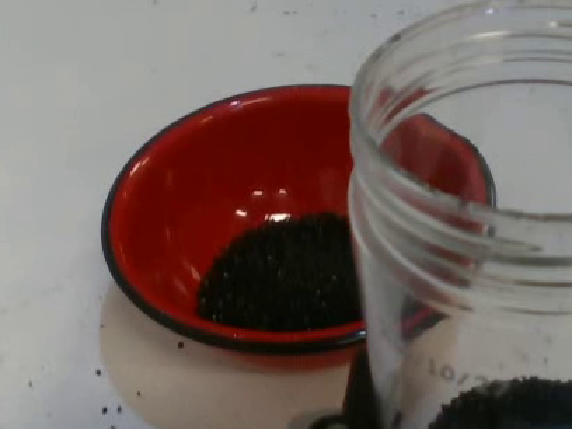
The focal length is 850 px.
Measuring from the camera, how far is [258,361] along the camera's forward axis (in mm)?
313

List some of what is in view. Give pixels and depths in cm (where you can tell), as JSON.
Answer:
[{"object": "bowl", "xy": [236, 208], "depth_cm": 39.4}, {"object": "jar", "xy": [548, 258]}]

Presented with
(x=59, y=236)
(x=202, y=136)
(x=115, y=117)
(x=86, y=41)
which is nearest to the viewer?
(x=202, y=136)

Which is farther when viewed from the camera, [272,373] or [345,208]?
[345,208]

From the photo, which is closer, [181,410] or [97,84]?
[181,410]

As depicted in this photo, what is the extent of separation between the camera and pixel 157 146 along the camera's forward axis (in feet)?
1.216

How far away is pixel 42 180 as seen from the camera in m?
0.460

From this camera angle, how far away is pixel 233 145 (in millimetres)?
389

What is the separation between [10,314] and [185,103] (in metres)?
0.166

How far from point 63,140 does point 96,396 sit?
179 millimetres

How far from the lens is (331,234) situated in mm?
391

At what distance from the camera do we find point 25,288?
404 mm

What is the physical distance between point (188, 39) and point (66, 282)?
206 millimetres

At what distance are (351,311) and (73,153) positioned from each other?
0.650 ft

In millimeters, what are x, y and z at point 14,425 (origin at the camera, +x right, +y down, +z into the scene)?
(-108, 85, 348)

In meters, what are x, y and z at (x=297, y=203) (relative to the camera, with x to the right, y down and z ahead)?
(0.006, -0.005, 0.398)

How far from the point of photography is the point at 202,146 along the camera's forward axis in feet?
1.258

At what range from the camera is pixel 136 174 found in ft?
1.178
